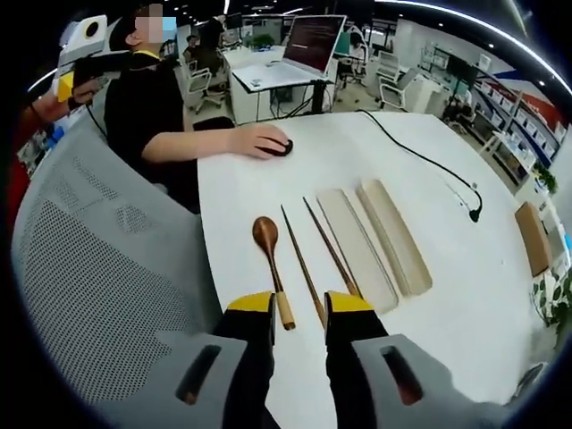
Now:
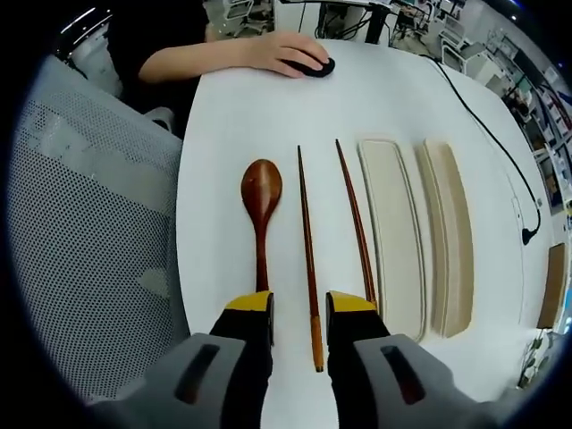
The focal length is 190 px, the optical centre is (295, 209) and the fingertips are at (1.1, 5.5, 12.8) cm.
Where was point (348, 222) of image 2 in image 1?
[322, 245]
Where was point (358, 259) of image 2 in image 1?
[336, 267]
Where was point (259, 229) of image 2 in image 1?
[270, 256]
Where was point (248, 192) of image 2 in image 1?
[258, 237]
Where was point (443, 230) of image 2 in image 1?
[387, 236]
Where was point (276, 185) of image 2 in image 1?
[273, 230]
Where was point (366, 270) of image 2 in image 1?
[343, 273]
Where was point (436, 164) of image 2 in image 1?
[371, 195]
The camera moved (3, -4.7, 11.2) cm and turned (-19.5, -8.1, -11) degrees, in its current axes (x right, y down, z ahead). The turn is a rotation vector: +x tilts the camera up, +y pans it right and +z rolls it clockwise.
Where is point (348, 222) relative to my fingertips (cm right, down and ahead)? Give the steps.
In image 1: (322, 245)
Lens distortion: small
With the camera's turn undone = (322, 245) rotated by (19.5, 8.1, 11) degrees = (348, 187)
Disparity in y = 187 - 222 = -35 px
Pixels from centre = 187 - 209 = -22 px
Depth = (focal length · move down - pixels from centre · move ahead) / disparity = (190 · (-4.7) - (-22) · 11.2) / (-35) = (-893 - (-246.4)) / (-35) = -646.6 / (-35) = 18.5 cm
Right of the camera = (x - centre x) · depth / focal length = (348 - 295) · 18.5 / 190 = 5.2 cm
Down from the camera = (y - centre y) · depth / focal length = (222 - 209) · 18.5 / 190 = 1.3 cm
From the fingertips = (right, down, depth) - fingertips = (5.2, 1.3, 18.5) - (1.1, 5.5, 12.8) = (4.1, -4.2, 5.7) cm
Would closing now pinch that exact spot? no
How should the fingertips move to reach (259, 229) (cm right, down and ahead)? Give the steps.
In image 1: (270, 256)
Lens distortion: too large to triangulate
Depth by eye ≈ 16.8 cm
Right of the camera = (x - centre x) · depth / focal length = (259 - 295) · 16.8 / 190 = -3.2 cm
Down from the camera = (y - centre y) · depth / focal length = (229 - 209) · 16.8 / 190 = 1.8 cm
From the fingertips = (right, down, depth) - fingertips = (-3.2, 1.8, 16.8) - (1.1, 5.5, 12.8) = (-4.3, -3.7, 4.0) cm
Would closing now pinch that exact spot? no
